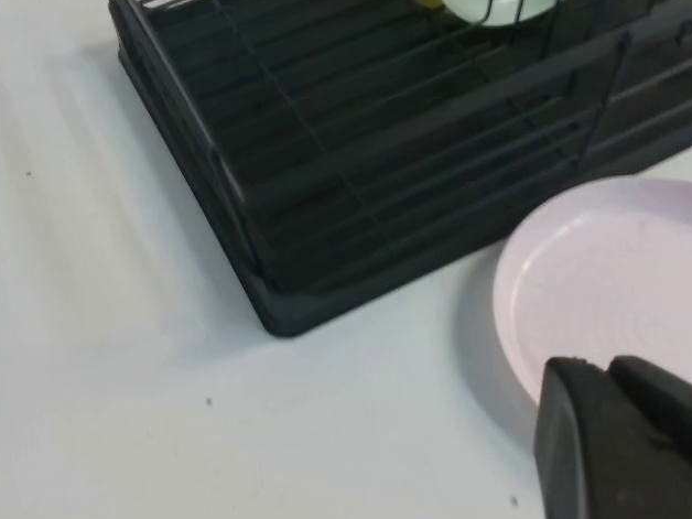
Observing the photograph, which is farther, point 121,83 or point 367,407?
point 121,83

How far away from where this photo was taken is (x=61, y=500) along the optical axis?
354 mm

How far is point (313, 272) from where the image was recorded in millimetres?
416

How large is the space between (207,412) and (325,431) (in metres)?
0.068

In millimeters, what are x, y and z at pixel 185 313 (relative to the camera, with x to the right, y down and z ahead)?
(-100, 34, 418)

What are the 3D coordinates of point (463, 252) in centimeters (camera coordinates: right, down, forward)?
(7.4, -0.4, 42.2)

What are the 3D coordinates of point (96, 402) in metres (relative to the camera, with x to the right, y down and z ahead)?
(-0.143, 0.082, 0.387)

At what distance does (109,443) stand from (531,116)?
344 millimetres

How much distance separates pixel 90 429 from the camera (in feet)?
1.237

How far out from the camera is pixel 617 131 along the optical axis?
0.457m

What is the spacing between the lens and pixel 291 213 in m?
0.450

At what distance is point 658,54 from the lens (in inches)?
19.13

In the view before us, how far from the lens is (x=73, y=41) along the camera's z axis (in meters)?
0.591

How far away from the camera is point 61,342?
1.355ft

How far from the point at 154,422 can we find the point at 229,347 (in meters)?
0.059

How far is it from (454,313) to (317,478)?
12.6cm

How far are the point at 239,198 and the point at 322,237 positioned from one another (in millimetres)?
103

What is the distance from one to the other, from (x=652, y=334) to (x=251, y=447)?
9.23 inches

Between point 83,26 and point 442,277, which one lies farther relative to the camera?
point 83,26

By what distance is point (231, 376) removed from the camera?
39.1 cm
